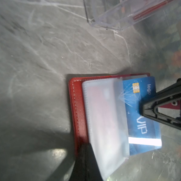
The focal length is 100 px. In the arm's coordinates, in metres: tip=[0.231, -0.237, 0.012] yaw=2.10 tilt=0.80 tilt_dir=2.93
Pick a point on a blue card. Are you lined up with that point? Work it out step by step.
Blue card: pixel (143, 133)
Spot straight below the gripper: (80, 145)
Gap right in the image: about 0.075 m
Gap up in the image: about 0.005 m
Image right, in the arm's axes = (cos(yaw), sin(yaw)) = (cos(2.10), sin(2.10)) = (-0.505, 0.863)
Image up, in the arm's axes = (-sin(yaw), cos(yaw)) = (-0.863, -0.505)
Move = gap right * image right + gap up * image up = 0.075 * (-0.505, 0.863) + 0.005 * (-0.863, -0.505) = (-0.042, 0.062) m
New position = tip + move = (0.231, -0.237) + (-0.042, 0.062) = (0.189, -0.175) m
Length of the move = sqrt((-0.042)^2 + 0.062^2) = 0.075 m
Lined up (within 0.02 m)? 0.075 >= 0.02, so no
